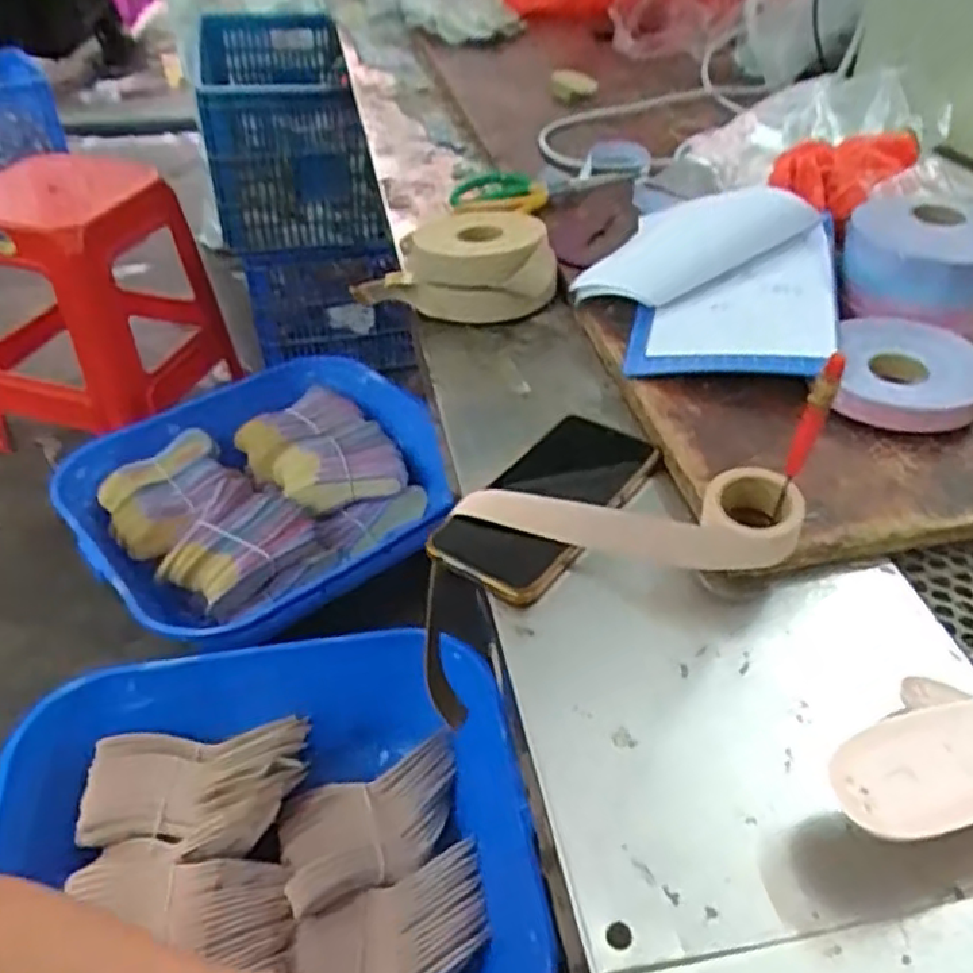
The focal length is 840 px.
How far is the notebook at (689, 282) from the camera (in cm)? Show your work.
Edge pixels: (571, 284), (836, 284)
Physical span ~ 20.2 cm
Span in the image = 836 - 571 = 265 px
Depth = focal length * physical span / span in the image = 840 * 20.2 / 265 = 64.0 cm
